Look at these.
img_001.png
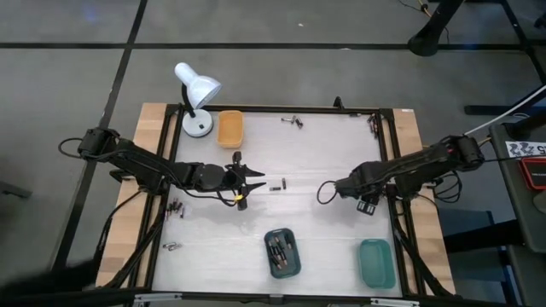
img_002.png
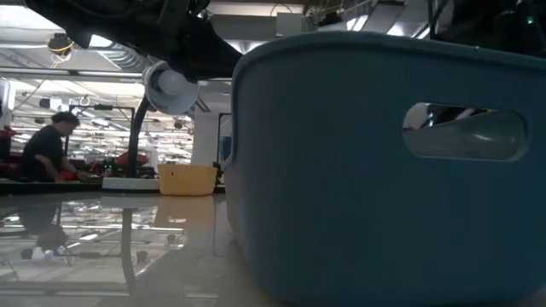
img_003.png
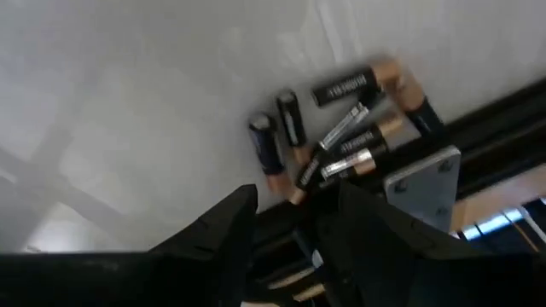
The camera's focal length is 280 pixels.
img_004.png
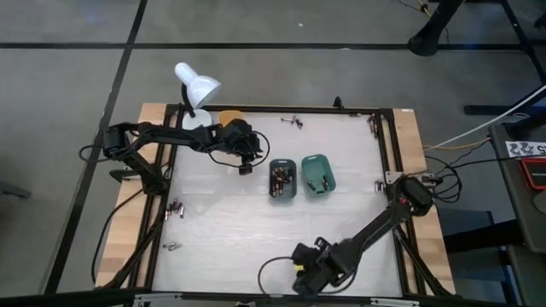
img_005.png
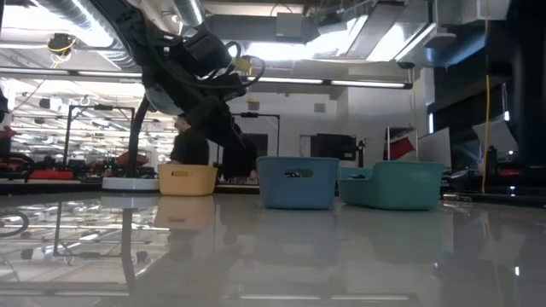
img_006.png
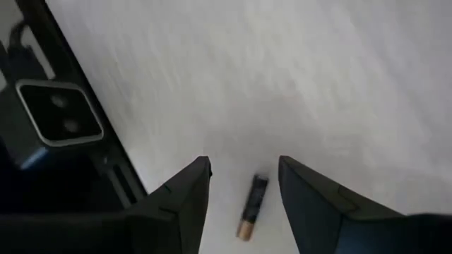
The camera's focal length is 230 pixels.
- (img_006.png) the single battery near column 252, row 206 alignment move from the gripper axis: 1 cm right, 5 cm down.
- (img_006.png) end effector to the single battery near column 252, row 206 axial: 3 cm.
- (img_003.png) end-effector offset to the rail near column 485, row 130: 13 cm right, 1 cm up, 8 cm forward.
